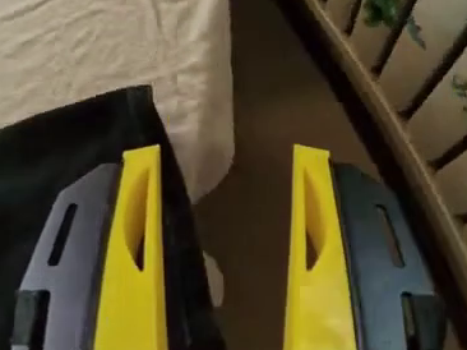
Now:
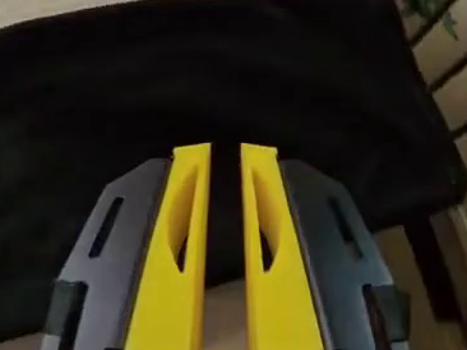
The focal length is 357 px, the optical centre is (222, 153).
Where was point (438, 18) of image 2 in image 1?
[402, 25]
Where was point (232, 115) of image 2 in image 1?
[2, 269]
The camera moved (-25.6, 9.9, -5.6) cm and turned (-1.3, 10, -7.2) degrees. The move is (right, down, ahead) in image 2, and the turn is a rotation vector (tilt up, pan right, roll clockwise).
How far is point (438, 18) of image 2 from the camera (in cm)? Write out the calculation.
In image 1: (402, 25)
Lens distortion: too large to triangulate
Depth ≈ 75.8 cm
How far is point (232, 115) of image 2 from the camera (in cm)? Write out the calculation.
In image 1: (2, 269)
Lens distortion: too large to triangulate
Depth ≈ 28.9 cm
